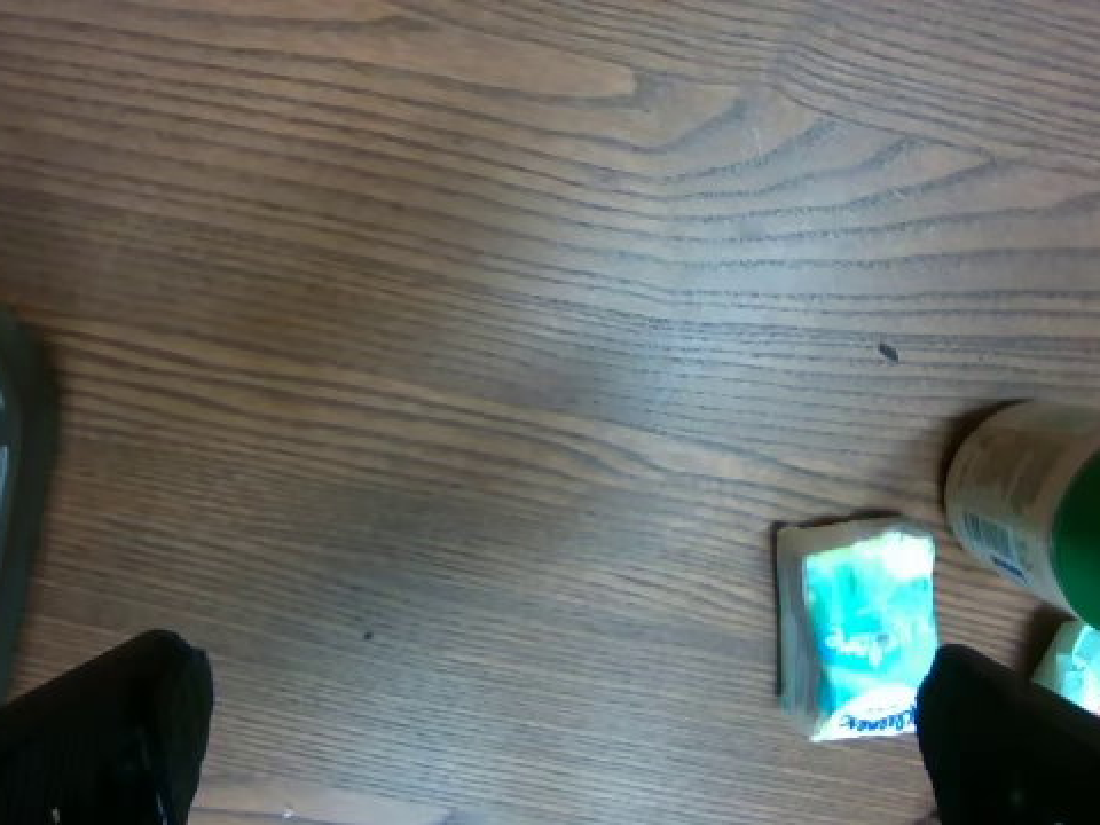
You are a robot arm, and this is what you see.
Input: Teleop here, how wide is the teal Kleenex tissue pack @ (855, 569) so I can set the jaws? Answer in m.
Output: 0.052
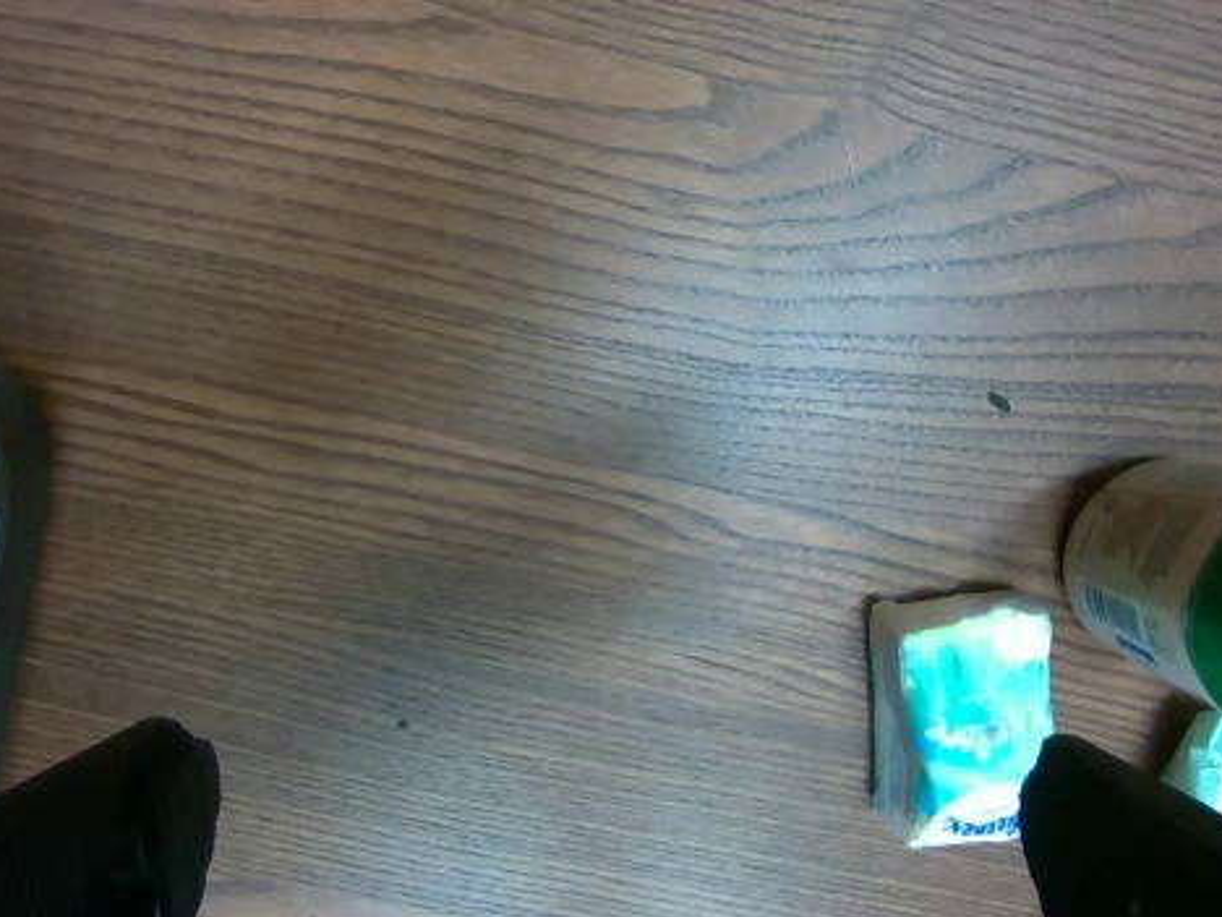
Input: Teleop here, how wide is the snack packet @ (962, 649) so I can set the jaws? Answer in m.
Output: 0.051
